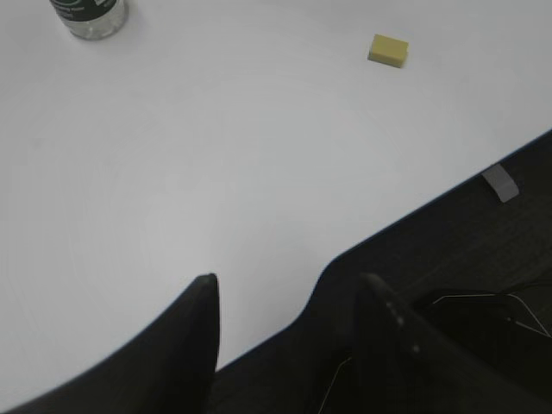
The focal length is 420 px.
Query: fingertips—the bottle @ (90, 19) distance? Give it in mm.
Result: The bottle @ (90, 19) is 350mm away.
